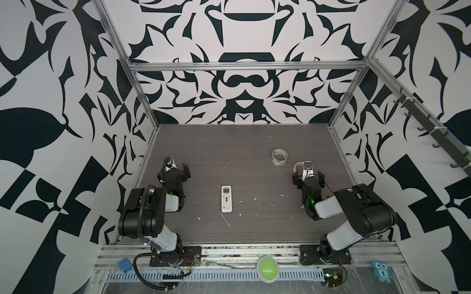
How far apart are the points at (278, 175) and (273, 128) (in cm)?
36.2
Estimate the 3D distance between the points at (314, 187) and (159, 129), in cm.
99.5
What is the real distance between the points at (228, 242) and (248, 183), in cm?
29.1
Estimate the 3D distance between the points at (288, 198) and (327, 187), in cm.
19.2
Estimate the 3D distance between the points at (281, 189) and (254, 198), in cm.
15.1
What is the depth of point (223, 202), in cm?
87.7
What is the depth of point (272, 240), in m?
0.80
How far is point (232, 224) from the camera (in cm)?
84.0
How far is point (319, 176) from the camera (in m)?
0.86
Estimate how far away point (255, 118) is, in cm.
124.9
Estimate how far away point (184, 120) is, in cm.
125.4
